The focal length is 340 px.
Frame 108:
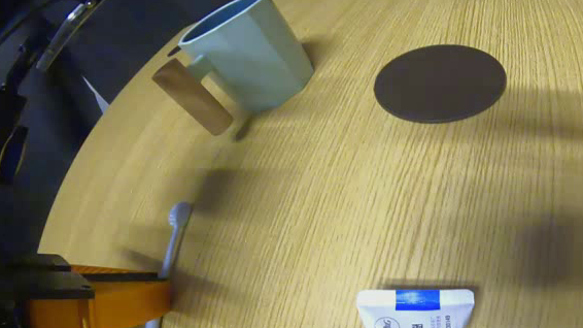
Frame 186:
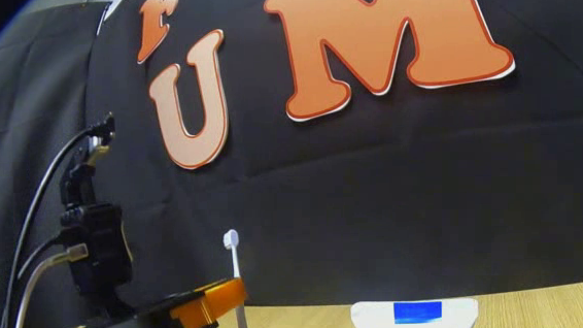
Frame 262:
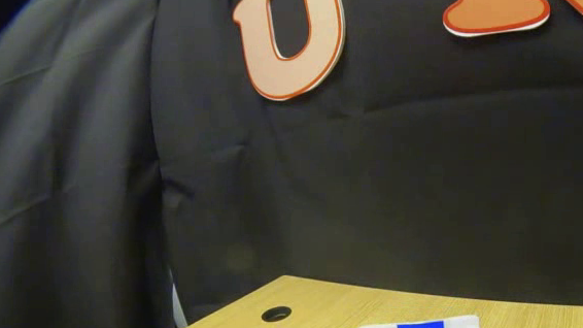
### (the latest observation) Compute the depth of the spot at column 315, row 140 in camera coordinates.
21.5 inches.

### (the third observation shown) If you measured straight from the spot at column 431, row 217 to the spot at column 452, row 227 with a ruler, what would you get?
1.3 inches.

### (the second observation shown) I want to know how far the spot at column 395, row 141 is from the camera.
19.6 inches.

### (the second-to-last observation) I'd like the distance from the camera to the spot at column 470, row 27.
16.0 inches.

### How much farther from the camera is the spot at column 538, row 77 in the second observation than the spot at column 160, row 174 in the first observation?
2.3 inches.

